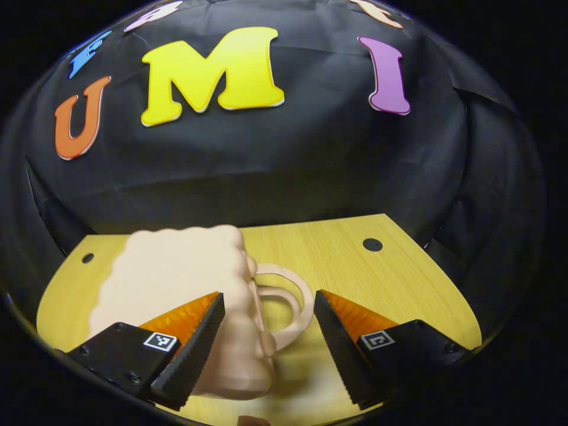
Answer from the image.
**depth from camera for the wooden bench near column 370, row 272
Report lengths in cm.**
Estimated at 34.1 centimeters.

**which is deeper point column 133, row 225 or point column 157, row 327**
Point column 133, row 225, I'd say.

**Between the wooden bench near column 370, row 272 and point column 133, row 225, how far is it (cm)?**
Around 64.5 centimeters, point to point.

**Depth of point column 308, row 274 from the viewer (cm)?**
I'd say 34.9 centimeters.

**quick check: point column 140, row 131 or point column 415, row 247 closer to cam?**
point column 140, row 131

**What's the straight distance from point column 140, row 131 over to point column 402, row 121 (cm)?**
Just about 64.7 centimeters.

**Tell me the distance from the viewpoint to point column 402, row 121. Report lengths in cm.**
Somewhere near 36.1 centimeters.

